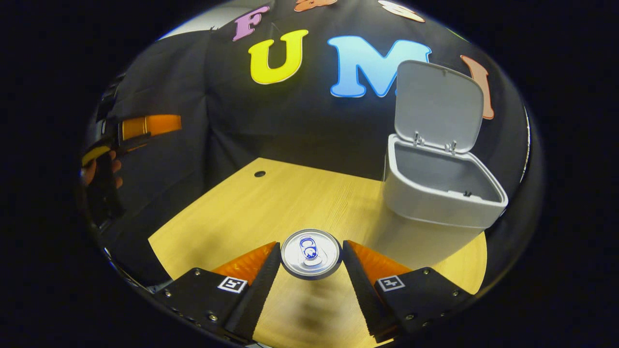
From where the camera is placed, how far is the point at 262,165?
0.75 meters

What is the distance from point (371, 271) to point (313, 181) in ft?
1.73

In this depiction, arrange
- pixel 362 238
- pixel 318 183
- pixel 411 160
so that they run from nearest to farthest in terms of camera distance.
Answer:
pixel 411 160, pixel 362 238, pixel 318 183

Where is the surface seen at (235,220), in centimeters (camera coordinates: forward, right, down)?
(43.9, -23.9, 15.2)

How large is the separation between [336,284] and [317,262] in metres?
0.25

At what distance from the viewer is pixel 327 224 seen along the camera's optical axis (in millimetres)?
420

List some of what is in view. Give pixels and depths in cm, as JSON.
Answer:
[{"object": "grey garbage bin", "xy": [435, 208], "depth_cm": 13.3}, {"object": "pop can", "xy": [311, 254], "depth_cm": 11.3}, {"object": "wooden desktop", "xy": [270, 202], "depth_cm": 51.2}]

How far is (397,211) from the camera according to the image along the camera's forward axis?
0.17m

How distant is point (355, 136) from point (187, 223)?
0.71 m

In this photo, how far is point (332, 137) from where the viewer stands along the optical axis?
21.66 inches

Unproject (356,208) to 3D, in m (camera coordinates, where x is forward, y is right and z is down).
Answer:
(0.461, 0.146, 0.106)

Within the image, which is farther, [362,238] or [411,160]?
[362,238]

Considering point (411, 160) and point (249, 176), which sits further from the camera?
point (249, 176)

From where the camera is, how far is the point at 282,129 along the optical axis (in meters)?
0.62

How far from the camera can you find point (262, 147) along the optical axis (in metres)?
0.73

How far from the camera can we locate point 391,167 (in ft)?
0.55

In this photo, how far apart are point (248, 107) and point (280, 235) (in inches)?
24.48

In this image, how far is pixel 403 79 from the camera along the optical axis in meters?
0.18
